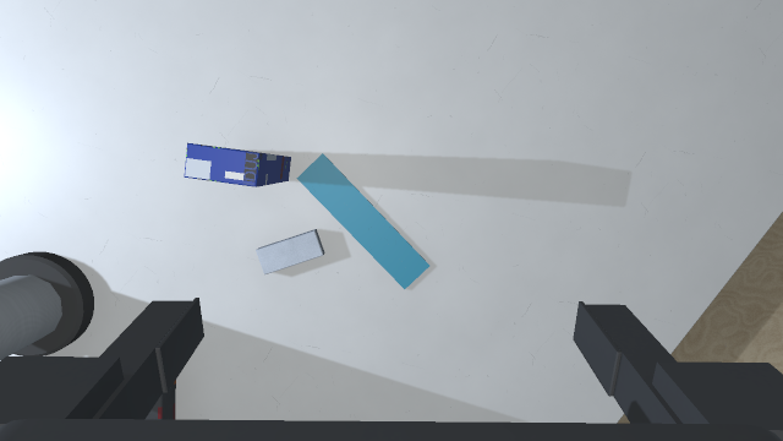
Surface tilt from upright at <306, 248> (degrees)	90
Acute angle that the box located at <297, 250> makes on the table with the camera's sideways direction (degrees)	18
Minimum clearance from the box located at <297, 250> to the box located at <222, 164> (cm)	4.8
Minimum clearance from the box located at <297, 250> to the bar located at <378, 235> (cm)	1.9
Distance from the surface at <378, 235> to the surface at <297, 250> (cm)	7.3
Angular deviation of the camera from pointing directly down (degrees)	7
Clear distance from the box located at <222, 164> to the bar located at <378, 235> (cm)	0.7
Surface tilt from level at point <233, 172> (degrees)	0
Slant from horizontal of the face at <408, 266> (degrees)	0
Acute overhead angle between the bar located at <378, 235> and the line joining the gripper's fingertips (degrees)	46
